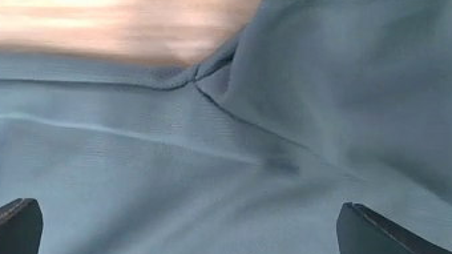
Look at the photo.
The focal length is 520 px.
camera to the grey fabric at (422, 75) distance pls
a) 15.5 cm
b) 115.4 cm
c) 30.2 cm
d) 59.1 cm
a)
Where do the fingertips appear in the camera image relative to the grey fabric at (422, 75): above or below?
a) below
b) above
a)
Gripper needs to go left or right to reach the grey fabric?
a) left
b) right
b)
